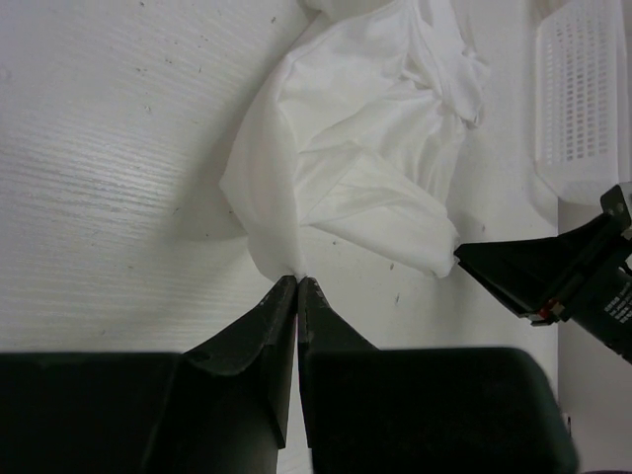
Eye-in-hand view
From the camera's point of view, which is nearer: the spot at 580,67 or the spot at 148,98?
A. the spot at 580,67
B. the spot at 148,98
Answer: B. the spot at 148,98
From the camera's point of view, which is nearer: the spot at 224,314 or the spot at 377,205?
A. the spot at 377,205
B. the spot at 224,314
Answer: B. the spot at 224,314
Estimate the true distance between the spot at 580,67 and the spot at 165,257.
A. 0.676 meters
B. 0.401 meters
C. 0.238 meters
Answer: A. 0.676 meters
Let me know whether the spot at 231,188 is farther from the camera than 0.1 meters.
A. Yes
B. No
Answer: A. Yes
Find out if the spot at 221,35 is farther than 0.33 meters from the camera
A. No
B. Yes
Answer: A. No
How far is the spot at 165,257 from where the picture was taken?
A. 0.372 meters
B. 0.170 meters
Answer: B. 0.170 meters
